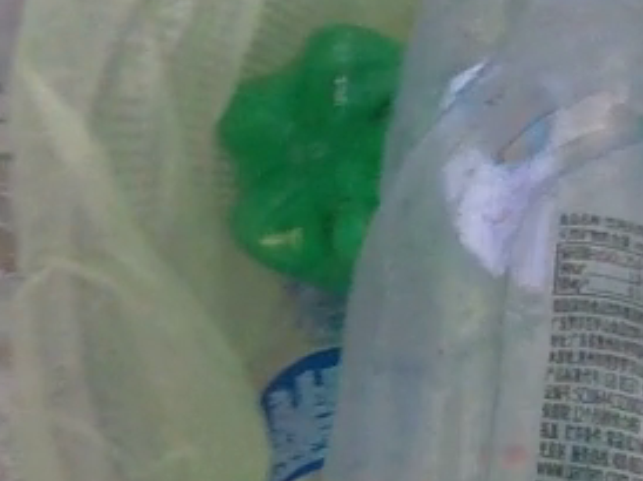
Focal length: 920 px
(1) Relative to the camera, is the surface at (106, 50) farther off than the surface at (41, 329)?
Solution: yep
(2) Which is more close to camera, the surface at (99, 280) or the surface at (320, 261)?
Solution: the surface at (99, 280)
(3) Measure how far the surface at (99, 280) and the surface at (606, 254) are from each other.
Solution: approx. 0.08 m
(4) For this image, is the surface at (245, 125) less than 0.1 m away from the camera?
Solution: nope
(5) At what distance from the camera does the surface at (564, 85) appear?
Solution: approx. 0.17 m
(6) Camera distance of the surface at (606, 254)?
Solution: approx. 0.15 m
